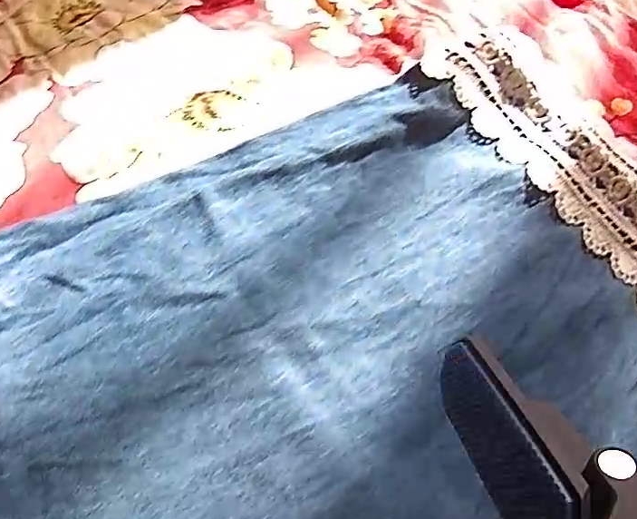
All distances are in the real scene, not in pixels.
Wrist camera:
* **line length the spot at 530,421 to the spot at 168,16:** 331 mm
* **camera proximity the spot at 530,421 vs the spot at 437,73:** the spot at 530,421
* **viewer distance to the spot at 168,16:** 328 mm
